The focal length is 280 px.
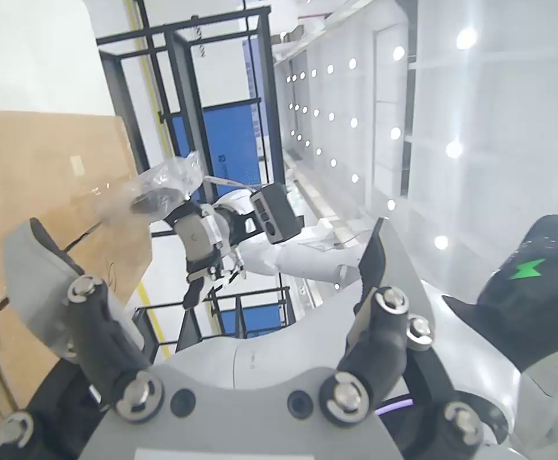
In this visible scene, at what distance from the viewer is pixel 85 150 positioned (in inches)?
10.61

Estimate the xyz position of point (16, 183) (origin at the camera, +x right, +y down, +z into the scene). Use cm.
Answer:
(-19.2, -3.3, 17.2)

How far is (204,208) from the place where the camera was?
0.327m

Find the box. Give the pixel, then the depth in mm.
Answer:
[7,160], 165 mm

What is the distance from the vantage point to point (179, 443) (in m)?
0.052

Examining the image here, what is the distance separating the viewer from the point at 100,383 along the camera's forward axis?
61mm

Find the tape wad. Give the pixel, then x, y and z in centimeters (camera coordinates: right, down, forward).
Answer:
(157, 185), at (-12.9, -4.6, 27.7)

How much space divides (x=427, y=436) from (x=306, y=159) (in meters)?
6.656

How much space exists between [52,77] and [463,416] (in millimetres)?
658

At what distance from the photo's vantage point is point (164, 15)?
247.5 cm

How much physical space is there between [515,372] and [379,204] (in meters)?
5.326

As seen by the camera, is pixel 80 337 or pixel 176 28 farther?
pixel 176 28

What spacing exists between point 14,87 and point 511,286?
0.868m

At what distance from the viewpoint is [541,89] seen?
295.2 centimetres

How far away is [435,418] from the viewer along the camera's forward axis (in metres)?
0.073

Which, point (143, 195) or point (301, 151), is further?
point (301, 151)

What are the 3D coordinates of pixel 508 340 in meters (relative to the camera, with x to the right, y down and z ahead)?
(0.372, 0.178, 0.480)

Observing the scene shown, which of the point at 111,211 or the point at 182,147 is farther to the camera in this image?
the point at 182,147

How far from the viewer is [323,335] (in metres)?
0.531
